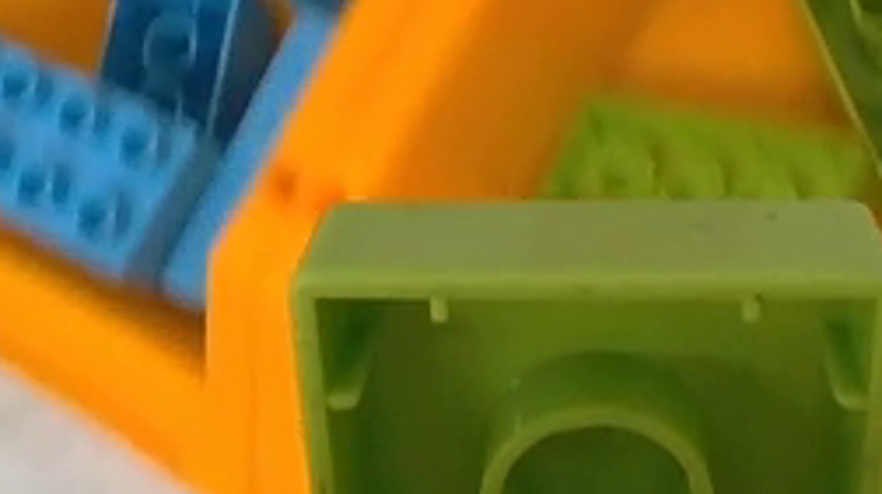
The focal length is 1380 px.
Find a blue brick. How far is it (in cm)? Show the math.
Position in the image: (26, 138)
Edge pixels: (16, 228), (92, 82)
Apparent size = √((92 − 16)² + (228 − 82)²) = 165 px
Real size ≈ 3.2 cm
Distance = focal length × real size ÷ apparent size = 1380 × 3.2 ÷ 165 = 26.8 cm
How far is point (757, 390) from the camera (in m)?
0.078
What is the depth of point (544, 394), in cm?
7.6
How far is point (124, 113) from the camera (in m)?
0.274
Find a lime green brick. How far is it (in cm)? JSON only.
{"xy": [596, 425], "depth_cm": 7.9}
